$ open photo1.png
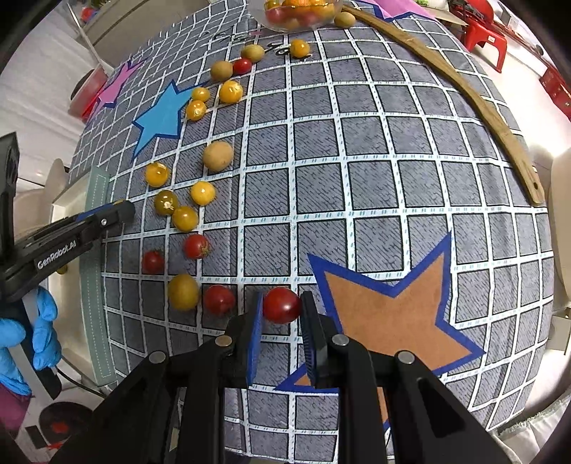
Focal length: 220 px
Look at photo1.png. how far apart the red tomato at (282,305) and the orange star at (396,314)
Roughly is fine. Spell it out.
Eight centimetres.
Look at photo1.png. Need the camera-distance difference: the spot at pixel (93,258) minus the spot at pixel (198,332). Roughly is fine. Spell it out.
Four centimetres.
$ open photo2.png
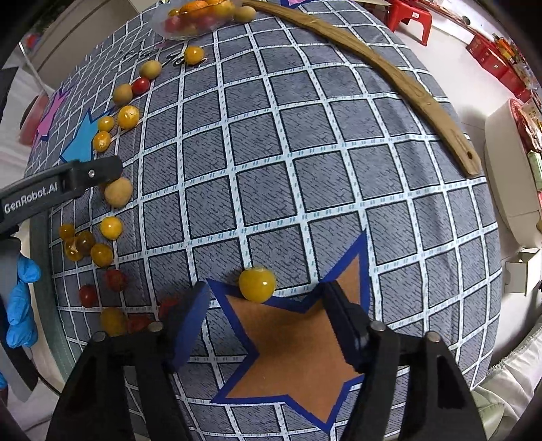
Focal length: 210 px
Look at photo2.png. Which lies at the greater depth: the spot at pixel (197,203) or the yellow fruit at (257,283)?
The spot at pixel (197,203).
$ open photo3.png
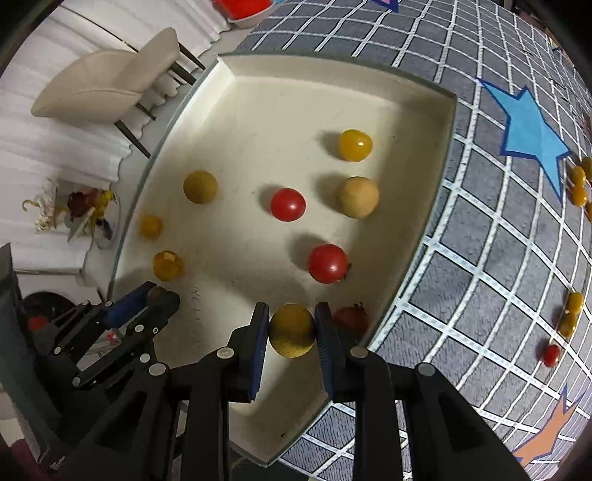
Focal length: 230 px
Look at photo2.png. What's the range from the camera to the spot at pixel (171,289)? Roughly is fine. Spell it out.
Fourteen centimetres.
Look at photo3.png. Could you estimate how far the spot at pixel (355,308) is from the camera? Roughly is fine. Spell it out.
Twelve centimetres.
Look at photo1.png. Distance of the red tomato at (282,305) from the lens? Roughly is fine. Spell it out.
Eleven centimetres.
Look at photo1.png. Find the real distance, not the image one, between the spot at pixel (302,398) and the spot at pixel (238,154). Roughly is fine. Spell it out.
Twenty centimetres.
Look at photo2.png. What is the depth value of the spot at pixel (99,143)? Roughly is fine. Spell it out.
Fifteen centimetres.
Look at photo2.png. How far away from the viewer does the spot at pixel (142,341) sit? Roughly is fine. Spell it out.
Six centimetres.
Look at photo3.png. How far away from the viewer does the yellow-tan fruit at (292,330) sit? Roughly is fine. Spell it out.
Ten centimetres.
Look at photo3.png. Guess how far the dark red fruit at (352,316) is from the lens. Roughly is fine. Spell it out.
Twelve centimetres.
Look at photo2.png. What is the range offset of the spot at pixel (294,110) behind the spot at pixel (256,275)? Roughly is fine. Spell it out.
Two centimetres.
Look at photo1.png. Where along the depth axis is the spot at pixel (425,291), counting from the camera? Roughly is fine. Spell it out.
Twelve centimetres.
